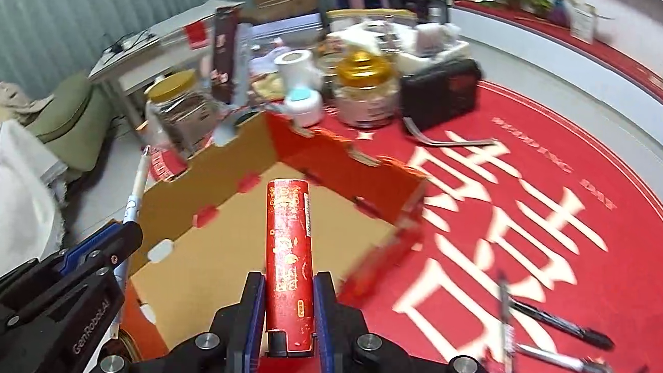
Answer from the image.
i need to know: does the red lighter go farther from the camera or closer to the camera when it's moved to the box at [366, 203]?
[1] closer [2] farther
2
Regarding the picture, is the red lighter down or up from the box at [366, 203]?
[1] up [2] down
2
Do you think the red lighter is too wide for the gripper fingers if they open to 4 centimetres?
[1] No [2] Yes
1
